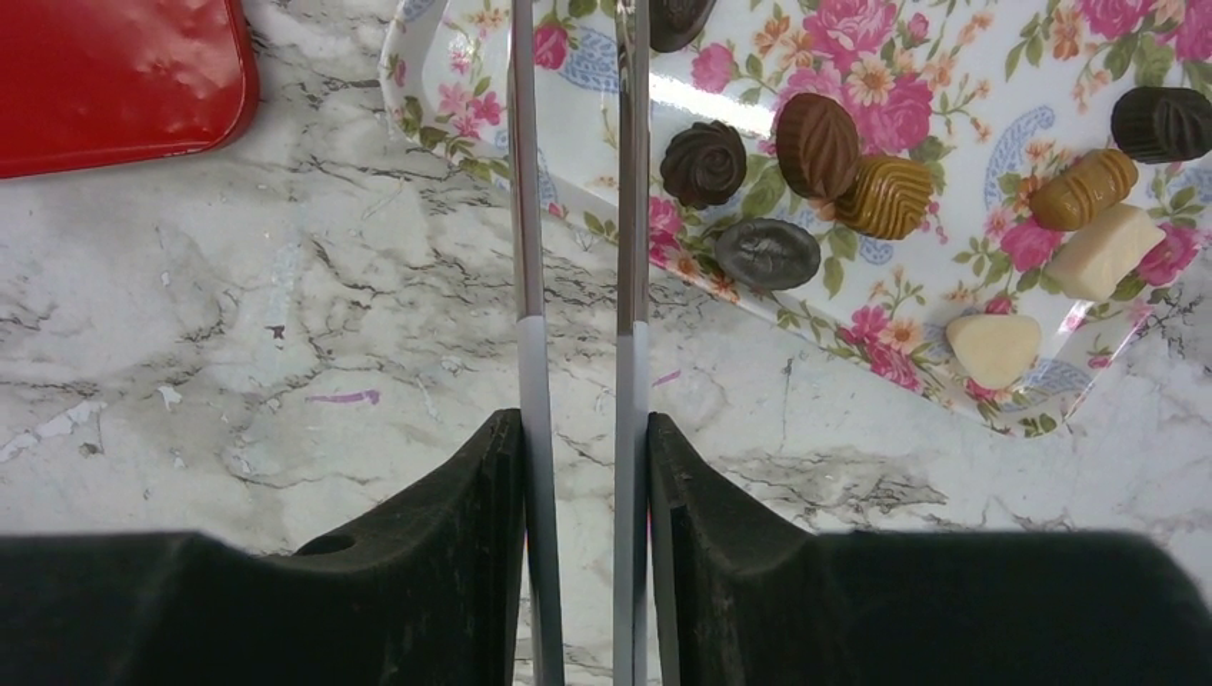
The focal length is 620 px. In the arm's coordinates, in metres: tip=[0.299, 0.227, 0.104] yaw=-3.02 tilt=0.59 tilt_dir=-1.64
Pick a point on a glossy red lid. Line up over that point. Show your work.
Glossy red lid: pixel (127, 75)
Spot straight below the gripper: (566, 328)
Gap right in the image: about -0.129 m
Gap up in the image: about 0.087 m
Image right, in the arm's axes = (cos(yaw), sin(yaw)) = (cos(-3.02), sin(-3.02)) = (-0.993, -0.121)
Image up, in the arm's axes = (-sin(yaw), cos(yaw)) = (0.121, -0.993)
Move = gap right * image right + gap up * image up = -0.129 * (-0.993, -0.121) + 0.087 * (0.121, -0.993) = (0.139, -0.071) m
New position = tip + move = (0.299, 0.227) + (0.139, -0.071) = (0.438, 0.156) m
Distance to move = sqrt(0.139^2 + (-0.071)^2) = 0.156 m
Lined up to begin with (within 0.02 m)? 0.156 >= 0.02, so no
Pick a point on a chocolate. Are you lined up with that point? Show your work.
Chocolate: pixel (705, 153)
Spot straight below the gripper: (566, 328)
Gap right in the image: about 0.045 m
Gap up in the image: about 0.063 m
Image right, in the arm's axes = (cos(yaw), sin(yaw)) = (cos(-3.02), sin(-3.02)) = (-0.993, -0.121)
Image up, in the arm's axes = (-sin(yaw), cos(yaw)) = (0.121, -0.993)
Move = gap right * image right + gap up * image up = 0.045 * (-0.993, -0.121) + 0.063 * (0.121, -0.993) = (-0.037, -0.068) m
New position = tip + move = (0.299, 0.227) + (-0.037, -0.068) = (0.262, 0.159) m
Distance to move = sqrt((-0.037)^2 + (-0.068)^2) = 0.077 m
Lined up (within 0.02 m)? 0.077 >= 0.02, so no
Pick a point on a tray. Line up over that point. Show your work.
Tray: pixel (978, 85)
Spot straight below the gripper: (566, 328)
Gap right in the image: about 0.148 m
Gap up in the image: about 0.086 m
Image right, in the arm's axes = (cos(yaw), sin(yaw)) = (cos(-3.02), sin(-3.02)) = (-0.993, -0.121)
Image up, in the arm's axes = (-sin(yaw), cos(yaw)) = (0.121, -0.993)
Move = gap right * image right + gap up * image up = 0.148 * (-0.993, -0.121) + 0.086 * (0.121, -0.993) = (-0.137, -0.103) m
New position = tip + move = (0.299, 0.227) + (-0.137, -0.103) = (0.162, 0.124) m
Distance to move = sqrt((-0.137)^2 + (-0.103)^2) = 0.171 m
Lined up to begin with (within 0.02 m)? 0.171 >= 0.02, so no
